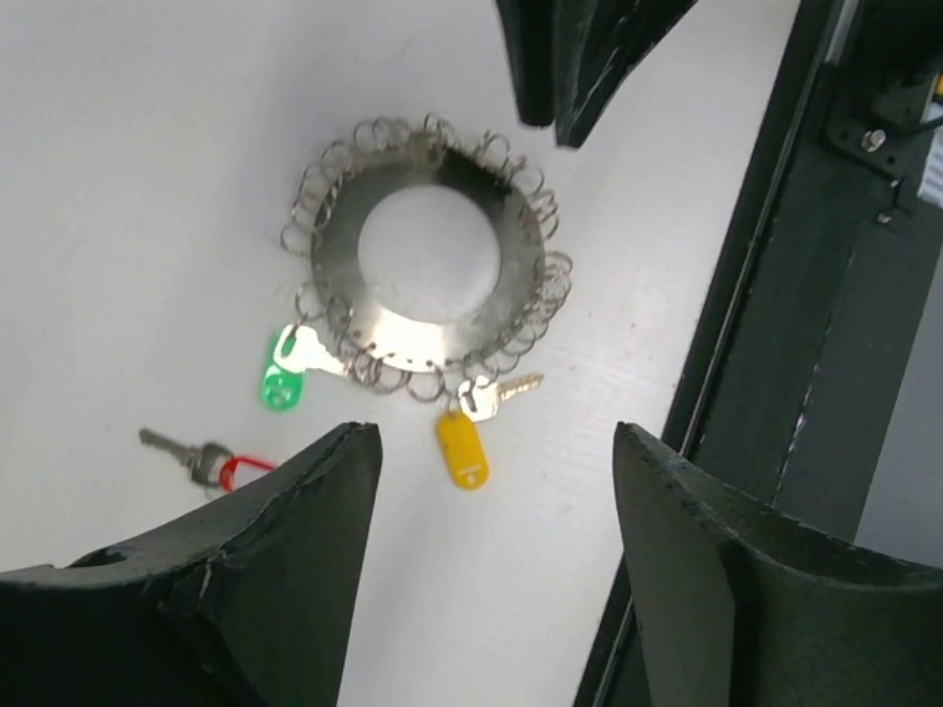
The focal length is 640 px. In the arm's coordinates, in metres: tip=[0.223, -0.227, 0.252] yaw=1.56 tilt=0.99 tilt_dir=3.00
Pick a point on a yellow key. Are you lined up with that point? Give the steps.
Yellow key: at (457, 433)
Where the gripper would land if lowered straight down: (424, 427)
Offset right in the image ≈ 0.018 m
Offset up in the image ≈ -0.004 m
Image right, in the arm's axes = (cos(yaw), sin(yaw)) = (cos(1.56), sin(1.56)) = (0.011, 1.000)
Image up, in the arm's axes = (-sin(yaw), cos(yaw)) = (-1.000, 0.011)
Move = offset right × image right + offset up × image up = 0.018 × (0.011, 1.000) + (-0.004) × (-1.000, 0.011) = (0.004, 0.018) m
Target = tip + move = (0.223, -0.227) + (0.004, 0.018) = (0.227, -0.209) m
Length of the move = √(0.004² + 0.018²) = 0.018 m
Lined up (within 0.02 m)? 0.018 < 0.02, so yes
